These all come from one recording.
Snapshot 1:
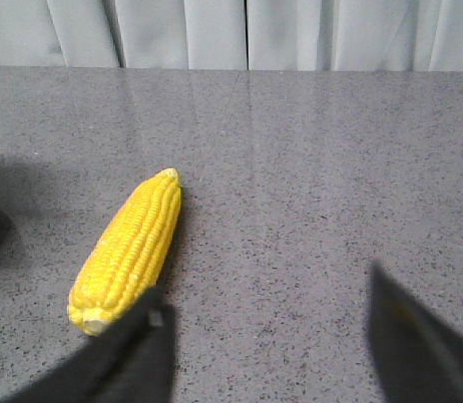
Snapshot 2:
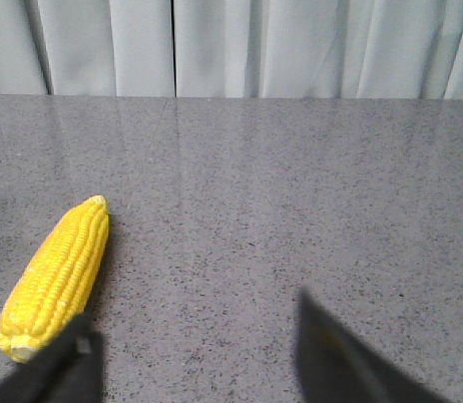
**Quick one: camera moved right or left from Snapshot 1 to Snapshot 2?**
right

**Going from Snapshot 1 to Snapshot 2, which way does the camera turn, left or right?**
right

